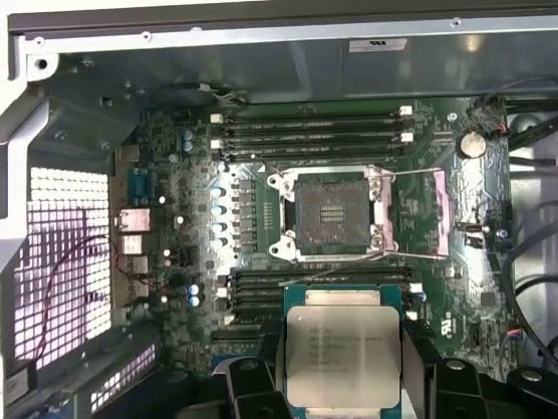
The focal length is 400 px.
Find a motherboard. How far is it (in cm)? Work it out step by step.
Position in the image: (375, 192)
Edge pixels: (148, 237), (509, 237)
Apparent span = 509 - 148 = 361 px
Actual span ≈ 28.7 cm
Depth = focal length * actual span / apparent span = 400 * 28.7 / 361 = 31.8 cm
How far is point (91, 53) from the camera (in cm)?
18.3
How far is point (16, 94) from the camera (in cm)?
18.1
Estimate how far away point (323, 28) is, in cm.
17.6
